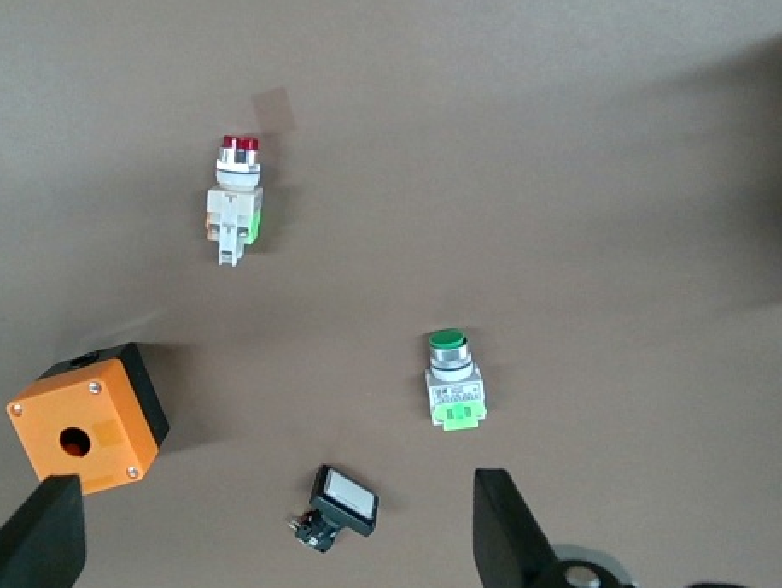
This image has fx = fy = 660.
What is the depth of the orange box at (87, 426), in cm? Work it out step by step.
Real size ≈ 9.2 cm
Endpoints: (26, 451), (157, 398)
Size in pixels = sqrt((157 - 26)^2 + (451 - 398)^2) = 141 px
Distance from the camera = focal length * real size / size in pixels = 660 * 9.2 / 141 = 43.1 cm
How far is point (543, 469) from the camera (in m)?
0.488
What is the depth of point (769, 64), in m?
0.415
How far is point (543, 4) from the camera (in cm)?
41.6
